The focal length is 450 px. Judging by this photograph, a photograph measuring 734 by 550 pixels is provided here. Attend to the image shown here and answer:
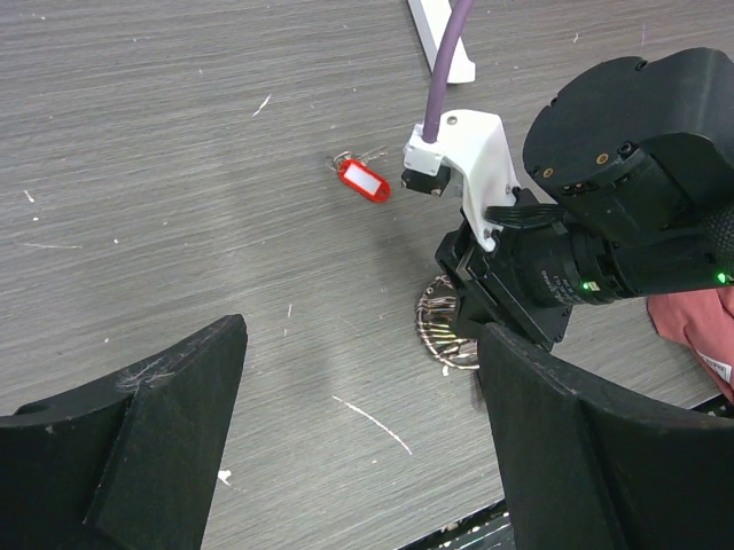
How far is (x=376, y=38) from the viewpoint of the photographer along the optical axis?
415mm

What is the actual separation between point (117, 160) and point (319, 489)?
0.965ft

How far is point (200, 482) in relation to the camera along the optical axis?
110mm

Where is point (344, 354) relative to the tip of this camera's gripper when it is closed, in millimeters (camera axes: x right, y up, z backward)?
(-16, -45, -208)

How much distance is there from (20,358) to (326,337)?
21.3 cm

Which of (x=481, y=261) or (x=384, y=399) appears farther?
(x=384, y=399)

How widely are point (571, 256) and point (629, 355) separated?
25.1 centimetres

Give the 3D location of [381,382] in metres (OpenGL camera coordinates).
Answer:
(0.011, -0.084, -0.361)

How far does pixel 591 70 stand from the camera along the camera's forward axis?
17.5 cm

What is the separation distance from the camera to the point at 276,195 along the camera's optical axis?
1.203ft

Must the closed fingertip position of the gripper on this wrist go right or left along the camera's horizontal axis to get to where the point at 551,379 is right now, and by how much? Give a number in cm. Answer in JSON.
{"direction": "right", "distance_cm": 4.0}

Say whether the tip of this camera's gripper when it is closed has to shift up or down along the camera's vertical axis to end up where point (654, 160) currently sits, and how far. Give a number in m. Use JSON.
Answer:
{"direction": "up", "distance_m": 0.057}

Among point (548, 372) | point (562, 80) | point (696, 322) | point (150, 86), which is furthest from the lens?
point (562, 80)

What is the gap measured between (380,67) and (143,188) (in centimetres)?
23.2

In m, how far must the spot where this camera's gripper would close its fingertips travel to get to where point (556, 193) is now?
0.094

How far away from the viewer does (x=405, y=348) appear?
371mm

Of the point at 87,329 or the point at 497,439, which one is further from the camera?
the point at 87,329

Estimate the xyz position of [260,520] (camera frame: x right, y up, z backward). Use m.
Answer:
(-0.077, -0.177, -0.323)

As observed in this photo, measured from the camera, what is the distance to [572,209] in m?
0.181

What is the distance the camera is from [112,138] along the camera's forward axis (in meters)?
0.344

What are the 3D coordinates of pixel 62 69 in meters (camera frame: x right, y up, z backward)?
(-0.236, 0.161, -0.343)

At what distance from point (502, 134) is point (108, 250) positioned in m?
0.285

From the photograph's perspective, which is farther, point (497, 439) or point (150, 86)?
point (150, 86)

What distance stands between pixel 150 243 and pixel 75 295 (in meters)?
0.063

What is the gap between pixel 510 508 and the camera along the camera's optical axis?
11.6cm

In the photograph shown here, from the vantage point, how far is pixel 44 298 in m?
0.314

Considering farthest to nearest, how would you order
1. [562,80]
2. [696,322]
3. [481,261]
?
[562,80] → [696,322] → [481,261]
